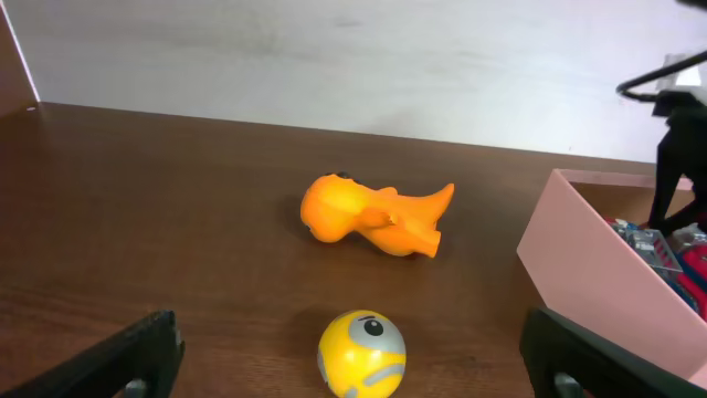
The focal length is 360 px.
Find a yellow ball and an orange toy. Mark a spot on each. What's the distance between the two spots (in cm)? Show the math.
Yellow ball: pixel (361, 344), depth ≈ 22.0 cm
Orange toy: pixel (393, 219), depth ≈ 32.0 cm
Difference across the image ≈ 7.7 cm
Depth difference = 32.0 - 22.0 = 10.0 cm
Total distance = sqrt(difference across the image^2 + depth difference^2) = sqrt(7.7^2 + 10.0^2) = 12.6 cm
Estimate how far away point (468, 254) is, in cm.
37.6
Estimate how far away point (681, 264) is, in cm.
31.9
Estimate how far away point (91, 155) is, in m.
0.478
